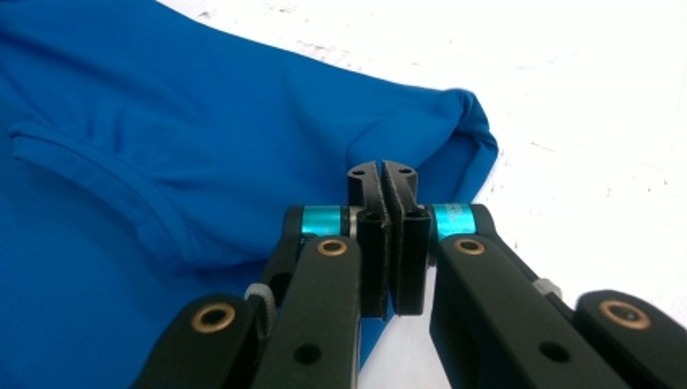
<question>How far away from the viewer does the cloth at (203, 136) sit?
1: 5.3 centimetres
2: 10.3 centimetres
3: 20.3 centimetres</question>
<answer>3: 20.3 centimetres</answer>
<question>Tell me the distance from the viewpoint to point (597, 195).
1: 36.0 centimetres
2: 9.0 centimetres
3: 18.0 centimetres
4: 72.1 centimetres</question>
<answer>3: 18.0 centimetres</answer>
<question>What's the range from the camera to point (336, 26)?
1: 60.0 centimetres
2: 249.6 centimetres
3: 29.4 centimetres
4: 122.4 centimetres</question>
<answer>3: 29.4 centimetres</answer>
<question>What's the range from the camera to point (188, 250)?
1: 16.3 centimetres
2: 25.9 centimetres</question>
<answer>1: 16.3 centimetres</answer>
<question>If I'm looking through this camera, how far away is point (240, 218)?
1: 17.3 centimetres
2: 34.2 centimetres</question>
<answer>1: 17.3 centimetres</answer>
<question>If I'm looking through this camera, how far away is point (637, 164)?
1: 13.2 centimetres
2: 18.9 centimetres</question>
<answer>2: 18.9 centimetres</answer>
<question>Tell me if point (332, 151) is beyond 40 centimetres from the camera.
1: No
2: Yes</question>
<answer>1: No</answer>
